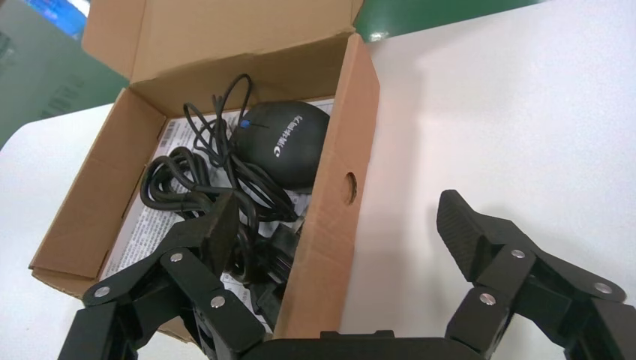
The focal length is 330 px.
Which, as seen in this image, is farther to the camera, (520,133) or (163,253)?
(520,133)

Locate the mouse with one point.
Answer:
(289, 142)

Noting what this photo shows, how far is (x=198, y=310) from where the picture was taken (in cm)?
8.2

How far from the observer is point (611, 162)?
14.8 cm

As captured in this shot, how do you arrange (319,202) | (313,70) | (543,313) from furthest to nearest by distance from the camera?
(313,70) → (319,202) → (543,313)

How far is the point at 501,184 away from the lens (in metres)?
0.17

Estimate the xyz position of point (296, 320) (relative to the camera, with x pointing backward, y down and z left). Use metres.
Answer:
(-0.132, 0.055, 0.009)

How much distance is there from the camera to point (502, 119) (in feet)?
0.58

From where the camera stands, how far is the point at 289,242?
0.540 feet

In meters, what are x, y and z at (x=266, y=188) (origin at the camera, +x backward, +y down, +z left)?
(-0.195, 0.003, 0.032)

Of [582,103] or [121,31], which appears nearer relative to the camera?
[582,103]

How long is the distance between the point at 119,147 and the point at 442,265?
0.929 feet

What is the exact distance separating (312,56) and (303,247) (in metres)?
0.13

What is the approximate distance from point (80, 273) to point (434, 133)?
0.948ft

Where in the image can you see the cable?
(195, 181)

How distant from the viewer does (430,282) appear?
16.4cm

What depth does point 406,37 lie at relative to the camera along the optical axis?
0.747ft

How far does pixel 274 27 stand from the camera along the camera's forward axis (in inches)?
8.64

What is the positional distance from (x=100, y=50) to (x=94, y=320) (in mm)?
298
